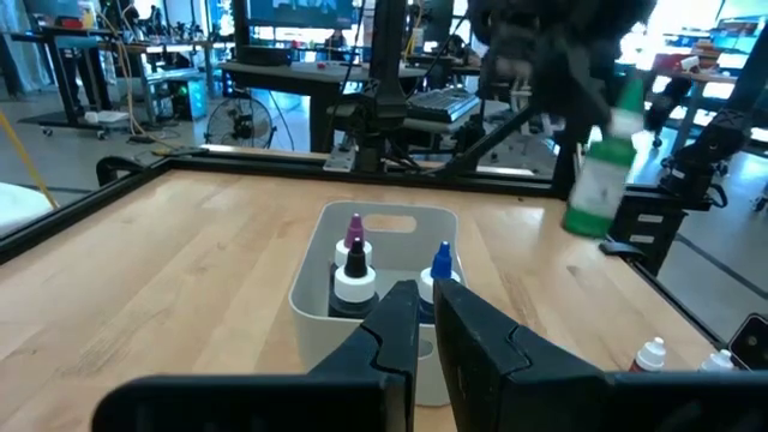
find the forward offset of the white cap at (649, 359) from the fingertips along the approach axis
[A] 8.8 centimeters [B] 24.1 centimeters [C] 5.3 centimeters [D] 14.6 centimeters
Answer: [D]
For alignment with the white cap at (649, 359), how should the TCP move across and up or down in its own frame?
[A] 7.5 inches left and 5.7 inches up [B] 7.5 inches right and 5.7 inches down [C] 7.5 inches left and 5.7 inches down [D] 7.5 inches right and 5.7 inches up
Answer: [B]
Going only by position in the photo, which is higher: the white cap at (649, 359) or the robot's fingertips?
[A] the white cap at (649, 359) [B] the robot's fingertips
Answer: [B]
